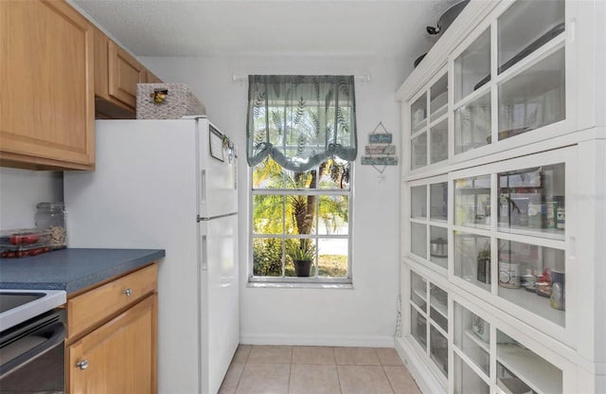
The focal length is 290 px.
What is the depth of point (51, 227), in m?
1.626
